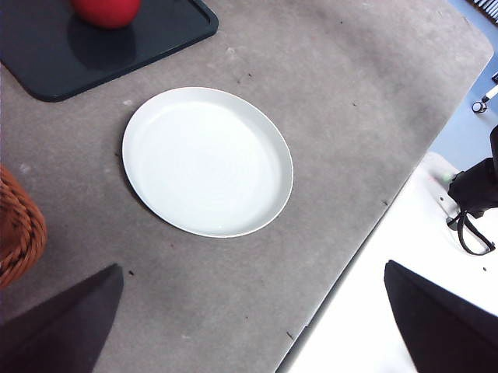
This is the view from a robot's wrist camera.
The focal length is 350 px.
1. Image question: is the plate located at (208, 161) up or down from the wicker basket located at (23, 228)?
Up.
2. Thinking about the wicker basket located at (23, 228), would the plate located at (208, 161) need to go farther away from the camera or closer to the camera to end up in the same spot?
Closer.
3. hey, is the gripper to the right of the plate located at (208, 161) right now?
Yes.
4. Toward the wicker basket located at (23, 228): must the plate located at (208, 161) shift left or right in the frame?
Left.
